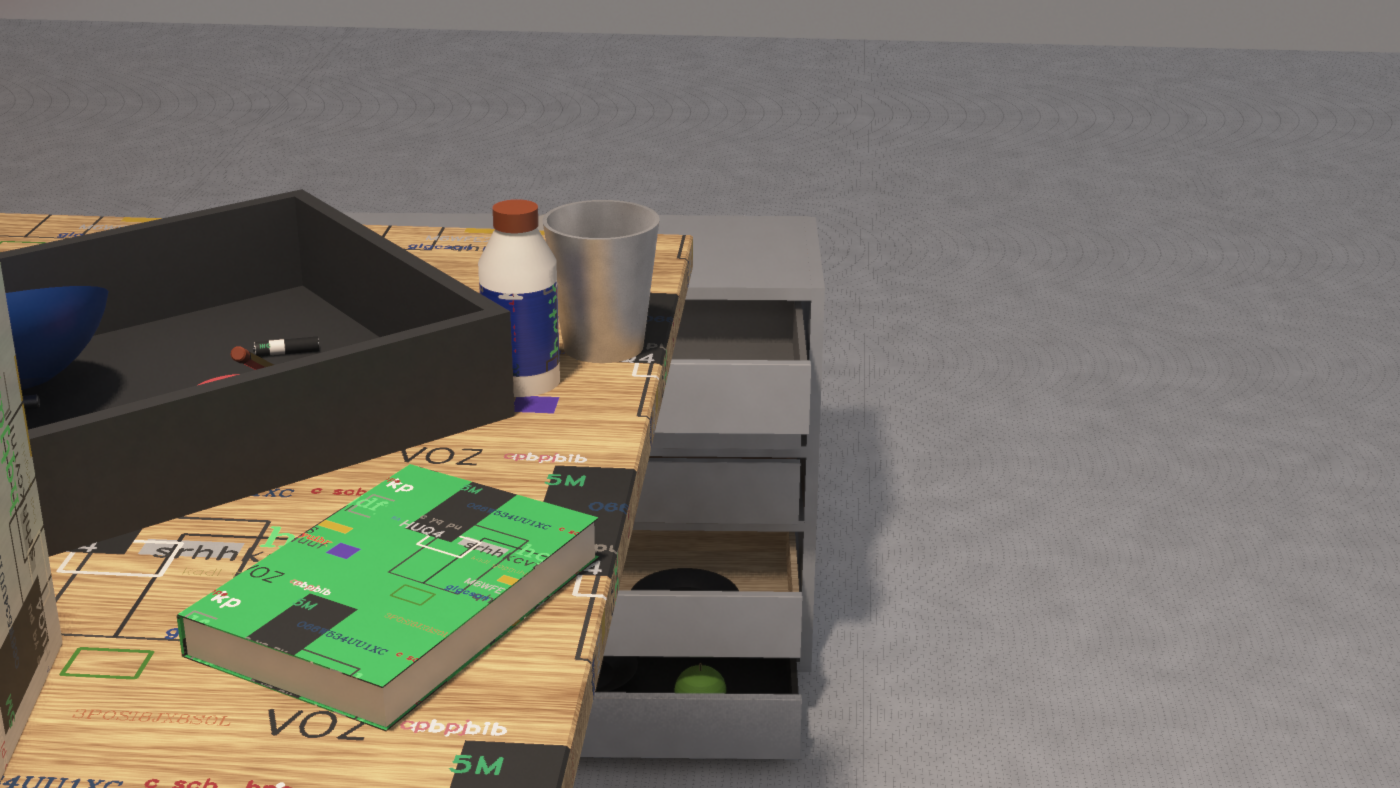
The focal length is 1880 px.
Length of the cup? Use m.
Answer:
0.12 metres.
I'm curious how wide the cup is. Use m.
Answer:
0.06 metres.
Please tell me the depth of the cup as seen from the camera. Use m.
Answer:
1.28 metres.
Which has the lower depth value, the bottle or the book?
Answer:
The book.
For this image, determine the depth of the battery. Use m.
Answer:
1.32 metres.
